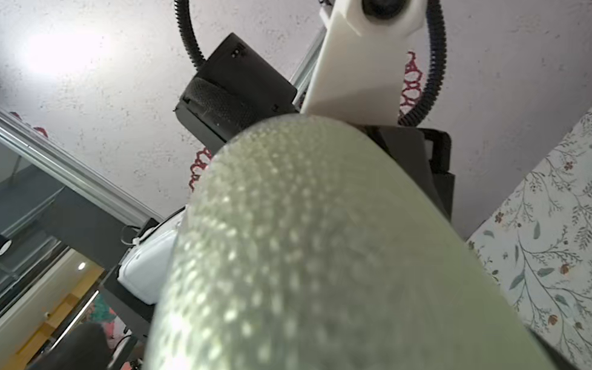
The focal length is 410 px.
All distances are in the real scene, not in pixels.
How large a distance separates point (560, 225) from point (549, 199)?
4.9cm

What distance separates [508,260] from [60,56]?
783 millimetres

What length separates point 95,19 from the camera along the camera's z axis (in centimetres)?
66.5

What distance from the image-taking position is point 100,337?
10.2 cm

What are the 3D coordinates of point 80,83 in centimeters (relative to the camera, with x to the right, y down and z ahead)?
(-38.8, -17.5, 72.1)

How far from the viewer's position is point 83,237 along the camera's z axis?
917 millimetres

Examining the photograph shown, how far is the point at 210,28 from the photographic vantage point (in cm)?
64.3

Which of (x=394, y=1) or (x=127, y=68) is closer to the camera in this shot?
(x=394, y=1)

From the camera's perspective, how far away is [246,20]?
0.629 m

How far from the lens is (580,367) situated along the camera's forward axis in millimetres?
415

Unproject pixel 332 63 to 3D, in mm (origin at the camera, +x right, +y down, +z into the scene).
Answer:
(17, -53, 181)

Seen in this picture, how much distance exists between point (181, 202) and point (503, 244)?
55.9cm

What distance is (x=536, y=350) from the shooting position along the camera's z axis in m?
0.064

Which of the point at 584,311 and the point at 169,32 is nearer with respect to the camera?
the point at 584,311

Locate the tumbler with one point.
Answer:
(325, 297)

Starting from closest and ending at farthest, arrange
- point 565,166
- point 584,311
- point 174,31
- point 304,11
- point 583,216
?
point 584,311 < point 583,216 < point 565,166 < point 304,11 < point 174,31

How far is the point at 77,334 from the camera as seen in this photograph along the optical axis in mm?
93

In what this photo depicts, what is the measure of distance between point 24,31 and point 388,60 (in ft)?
2.479
